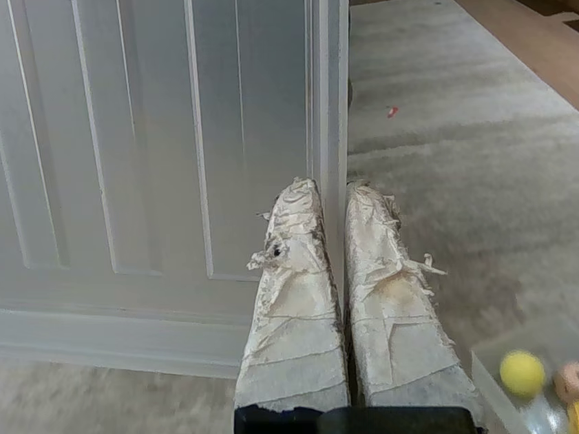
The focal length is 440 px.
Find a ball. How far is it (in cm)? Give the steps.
Pixel: (522, 375)
Edges: (512, 394), (532, 354)
Apparent size = sqrt((532 - 512)^2 + (394 - 354)^2) = 45 px
Physical size: about 7.2 cm
Depth = focal length * physical size / apparent size = 440 * 7.2 / 45 = 70.4 cm
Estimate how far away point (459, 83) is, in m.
1.47
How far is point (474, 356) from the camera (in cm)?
73.7
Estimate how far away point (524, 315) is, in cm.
81.5
